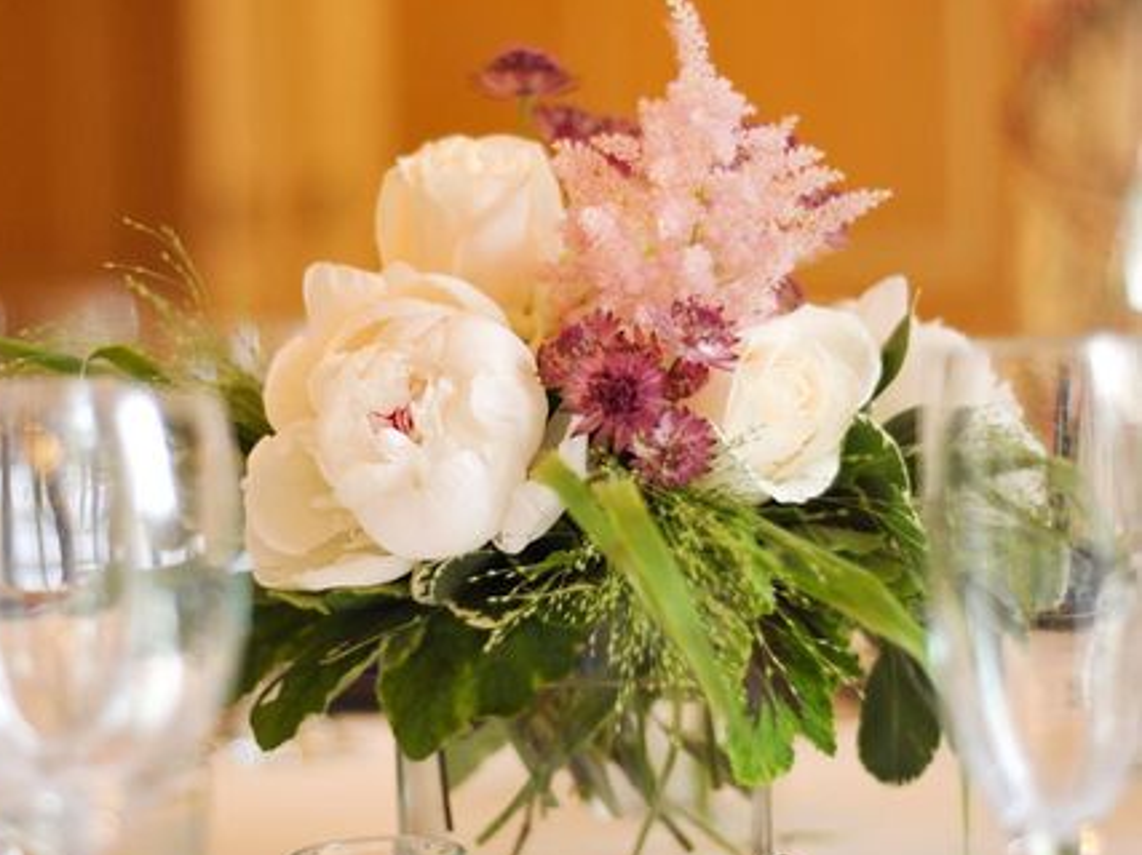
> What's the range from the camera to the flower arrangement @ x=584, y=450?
~4.2 feet
